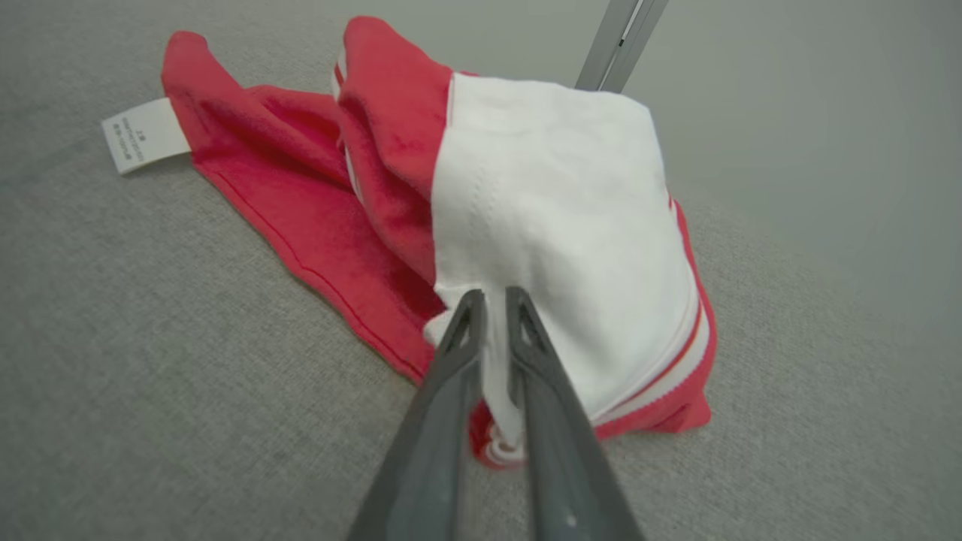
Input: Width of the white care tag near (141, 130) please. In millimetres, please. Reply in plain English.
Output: About 32 millimetres.
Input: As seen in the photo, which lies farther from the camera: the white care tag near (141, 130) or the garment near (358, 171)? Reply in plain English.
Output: The white care tag, it's more distant.
